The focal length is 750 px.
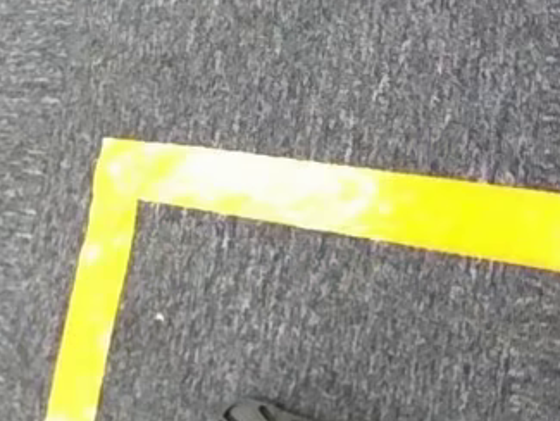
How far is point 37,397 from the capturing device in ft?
2.446

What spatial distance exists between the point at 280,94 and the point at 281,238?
13.3cm

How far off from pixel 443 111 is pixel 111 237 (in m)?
0.339

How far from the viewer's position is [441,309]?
0.606 m

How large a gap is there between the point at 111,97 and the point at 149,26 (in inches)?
3.26

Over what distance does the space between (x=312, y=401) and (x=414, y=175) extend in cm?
20.5

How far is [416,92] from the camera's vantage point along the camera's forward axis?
635 mm

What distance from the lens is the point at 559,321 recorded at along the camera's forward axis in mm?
577

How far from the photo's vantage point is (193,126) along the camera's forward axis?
0.710m

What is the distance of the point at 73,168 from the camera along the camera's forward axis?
762 millimetres

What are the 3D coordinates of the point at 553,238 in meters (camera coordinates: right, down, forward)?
(0.205, 0.020, 0.585)

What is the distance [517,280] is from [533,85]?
0.154 meters

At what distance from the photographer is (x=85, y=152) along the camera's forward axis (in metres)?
0.757

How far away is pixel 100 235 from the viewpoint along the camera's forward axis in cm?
73.6

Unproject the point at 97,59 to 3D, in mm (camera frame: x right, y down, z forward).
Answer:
(-195, -160, 767)

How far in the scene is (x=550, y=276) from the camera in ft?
1.911

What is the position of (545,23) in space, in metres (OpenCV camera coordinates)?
(0.211, -0.150, 0.608)

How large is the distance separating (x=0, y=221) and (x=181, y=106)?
25.0cm
